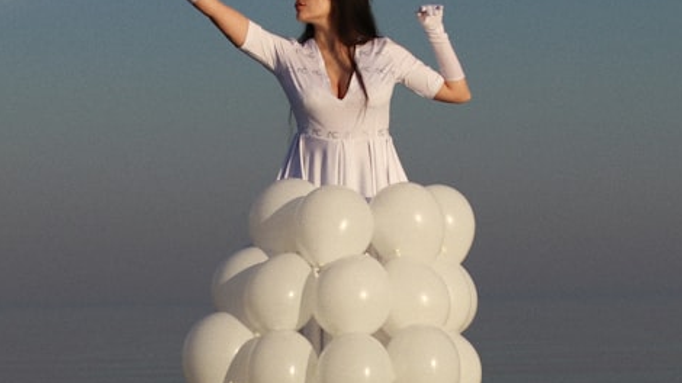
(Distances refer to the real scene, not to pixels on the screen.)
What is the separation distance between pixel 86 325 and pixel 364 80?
4818 cm

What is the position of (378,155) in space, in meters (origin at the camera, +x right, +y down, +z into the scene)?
(0.18, -0.17, 7.39)

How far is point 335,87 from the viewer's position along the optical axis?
7286 mm

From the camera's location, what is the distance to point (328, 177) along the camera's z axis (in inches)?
288

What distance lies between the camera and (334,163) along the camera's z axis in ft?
24.0

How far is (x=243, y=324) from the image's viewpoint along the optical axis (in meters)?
6.50

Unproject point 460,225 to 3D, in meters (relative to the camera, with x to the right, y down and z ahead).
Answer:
(0.55, 0.16, 7.08)

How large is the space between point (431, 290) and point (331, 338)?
0.49 metres

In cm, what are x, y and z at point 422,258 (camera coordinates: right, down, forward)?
(36, 30, 687)

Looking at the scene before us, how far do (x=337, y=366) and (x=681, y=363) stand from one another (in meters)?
21.6

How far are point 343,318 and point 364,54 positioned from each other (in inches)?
59.7

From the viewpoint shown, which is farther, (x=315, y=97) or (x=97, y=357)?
(x=97, y=357)

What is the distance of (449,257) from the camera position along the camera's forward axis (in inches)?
279

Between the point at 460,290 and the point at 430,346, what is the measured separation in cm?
63

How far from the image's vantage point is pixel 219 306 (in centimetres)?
665

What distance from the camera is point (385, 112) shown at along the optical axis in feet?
24.3

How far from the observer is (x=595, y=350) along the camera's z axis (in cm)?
3132

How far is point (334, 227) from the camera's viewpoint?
644 cm

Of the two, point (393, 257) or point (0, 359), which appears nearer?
point (393, 257)

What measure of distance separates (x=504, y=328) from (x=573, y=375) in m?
20.9

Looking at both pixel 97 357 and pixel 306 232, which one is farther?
pixel 97 357
